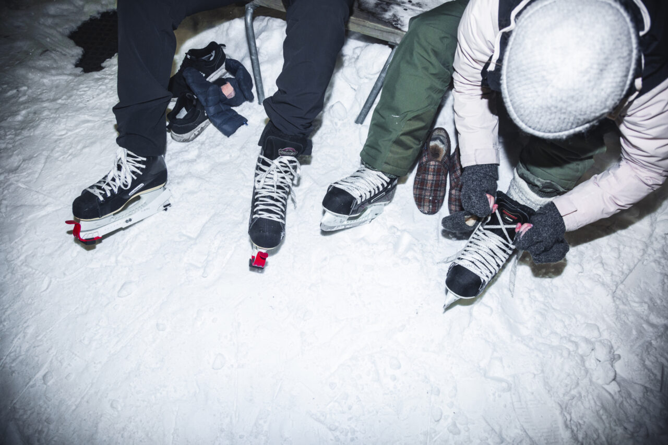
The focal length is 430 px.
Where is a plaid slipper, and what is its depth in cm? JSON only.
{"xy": [432, 172], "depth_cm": 116.5}
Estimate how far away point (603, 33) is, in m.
0.621
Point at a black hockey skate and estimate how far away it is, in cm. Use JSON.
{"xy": [272, 190], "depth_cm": 108.4}
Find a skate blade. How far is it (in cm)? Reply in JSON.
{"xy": [121, 216], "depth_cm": 111.6}
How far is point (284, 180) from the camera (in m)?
1.106
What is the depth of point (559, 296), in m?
1.076
